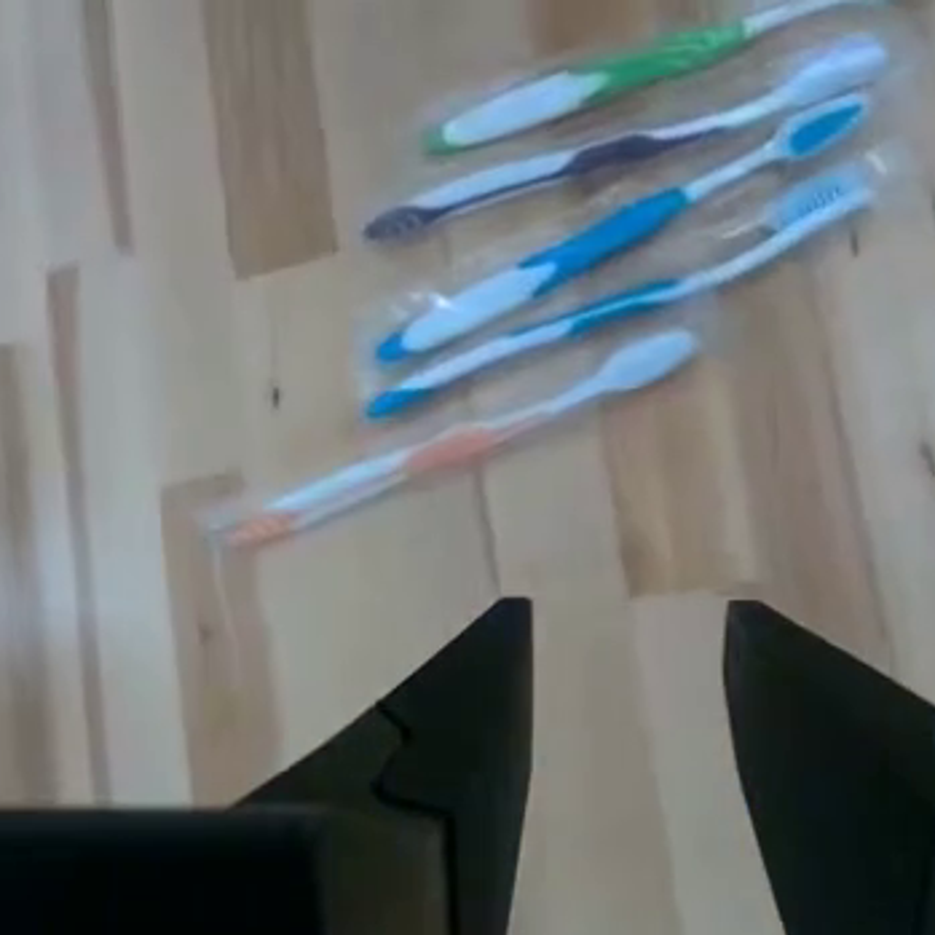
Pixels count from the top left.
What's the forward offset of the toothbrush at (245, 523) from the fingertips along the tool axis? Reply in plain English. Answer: 210 millimetres ahead.
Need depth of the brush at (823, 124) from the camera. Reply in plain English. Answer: 278 millimetres from the camera.
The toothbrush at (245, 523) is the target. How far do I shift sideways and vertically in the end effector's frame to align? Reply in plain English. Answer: Move 126 millimetres left and 75 millimetres down.
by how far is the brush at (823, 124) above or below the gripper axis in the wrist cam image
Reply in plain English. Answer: 66 millimetres up in the tool frame.
